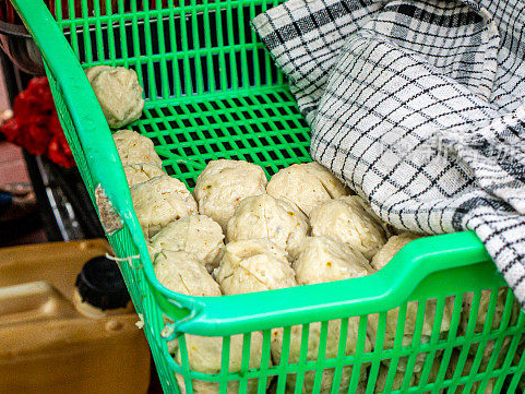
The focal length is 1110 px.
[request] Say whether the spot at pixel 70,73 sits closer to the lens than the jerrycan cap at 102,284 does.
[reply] Yep
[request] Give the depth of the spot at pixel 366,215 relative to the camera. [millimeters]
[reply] 880 mm
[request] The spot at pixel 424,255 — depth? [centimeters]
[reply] 70 cm
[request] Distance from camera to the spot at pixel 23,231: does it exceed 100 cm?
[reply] Yep
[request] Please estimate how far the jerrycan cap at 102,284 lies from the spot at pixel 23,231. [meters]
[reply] 0.49 m
